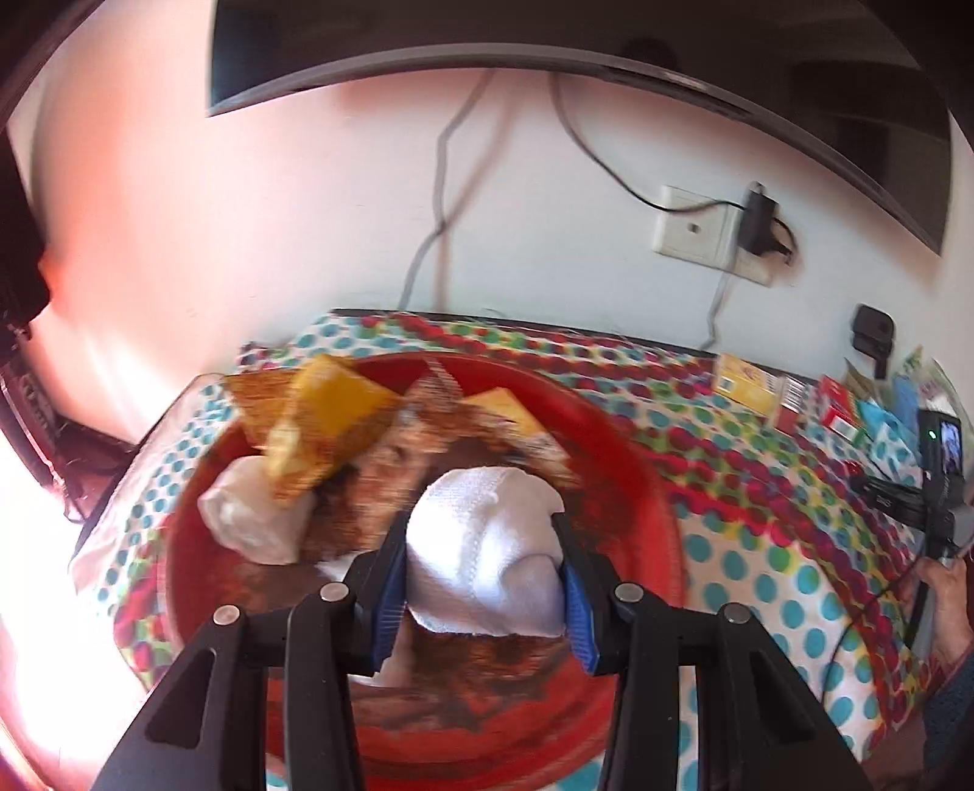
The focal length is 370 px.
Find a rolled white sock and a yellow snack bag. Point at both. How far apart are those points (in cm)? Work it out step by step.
Rolled white sock: pixel (487, 548), depth: about 9.0 cm
Yellow snack bag: pixel (329, 420), depth: about 22.2 cm
Offset across the image: about 10.2 cm
Depth offset = 22.2 - 9.0 = 13.2 cm
Total distance = sqrt(offset across the image^2 + depth offset^2) = sqrt(10.2^2 + 13.2^2) = 16.7 cm
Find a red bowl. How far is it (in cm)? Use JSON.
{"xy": [644, 518], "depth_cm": 22.4}
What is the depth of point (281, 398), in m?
0.250
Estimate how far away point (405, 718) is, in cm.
14.3
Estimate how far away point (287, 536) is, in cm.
19.4
